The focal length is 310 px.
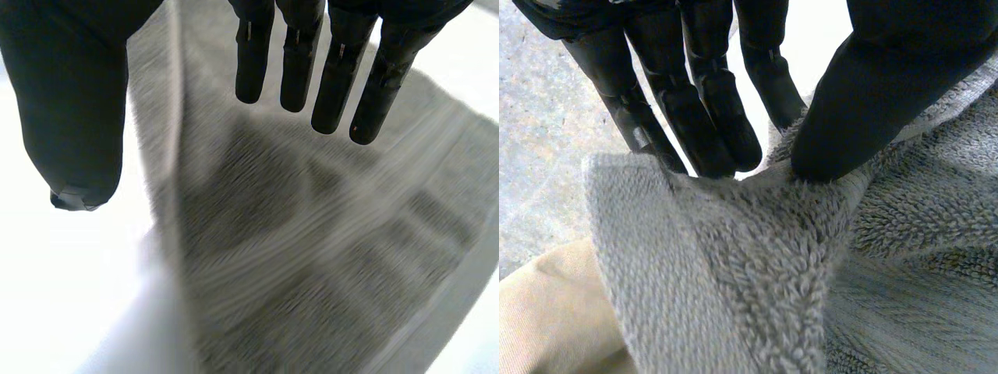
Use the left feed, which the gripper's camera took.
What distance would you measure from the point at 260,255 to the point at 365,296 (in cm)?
6.9

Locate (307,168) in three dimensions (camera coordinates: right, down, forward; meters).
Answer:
(0.044, -0.011, 0.222)

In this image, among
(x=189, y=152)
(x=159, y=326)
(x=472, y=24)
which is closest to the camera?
(x=159, y=326)

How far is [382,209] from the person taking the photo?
0.22m

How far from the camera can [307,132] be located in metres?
0.24

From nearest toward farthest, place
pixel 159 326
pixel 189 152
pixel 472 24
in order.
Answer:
pixel 159 326 → pixel 189 152 → pixel 472 24

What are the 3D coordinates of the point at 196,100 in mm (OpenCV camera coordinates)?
(-38, -65, 237)

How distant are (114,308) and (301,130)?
17.2cm

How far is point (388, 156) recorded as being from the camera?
0.25 meters

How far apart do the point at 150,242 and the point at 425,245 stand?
0.18 m

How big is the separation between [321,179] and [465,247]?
11.1 centimetres

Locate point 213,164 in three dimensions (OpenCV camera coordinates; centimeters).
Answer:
(-2.3, -1.4, 21.2)

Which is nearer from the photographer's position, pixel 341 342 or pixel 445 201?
pixel 341 342

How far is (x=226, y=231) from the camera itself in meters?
0.19

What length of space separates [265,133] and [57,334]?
17.7 centimetres

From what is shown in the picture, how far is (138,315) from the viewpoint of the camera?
0.17 metres

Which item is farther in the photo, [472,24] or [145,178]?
[472,24]

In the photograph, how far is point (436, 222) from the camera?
220 mm

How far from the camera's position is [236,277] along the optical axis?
18.1cm

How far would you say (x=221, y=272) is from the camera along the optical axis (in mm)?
181

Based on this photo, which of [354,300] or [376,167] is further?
[376,167]

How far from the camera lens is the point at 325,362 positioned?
0.17 m

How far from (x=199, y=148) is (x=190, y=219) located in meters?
0.05
